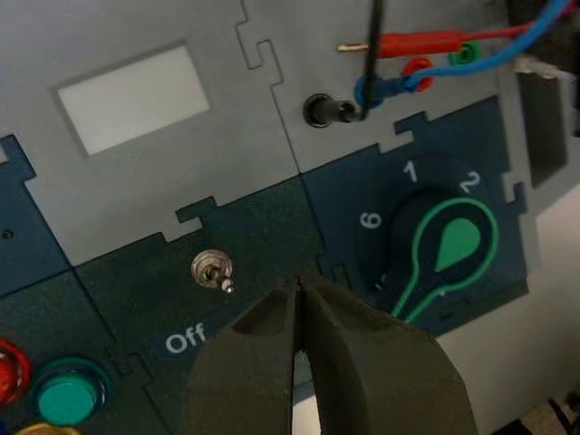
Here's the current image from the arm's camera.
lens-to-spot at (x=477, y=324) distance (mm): 320
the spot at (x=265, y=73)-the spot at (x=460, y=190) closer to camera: spot at (x=265, y=73)
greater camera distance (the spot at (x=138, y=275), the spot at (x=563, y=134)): spot at (x=563, y=134)
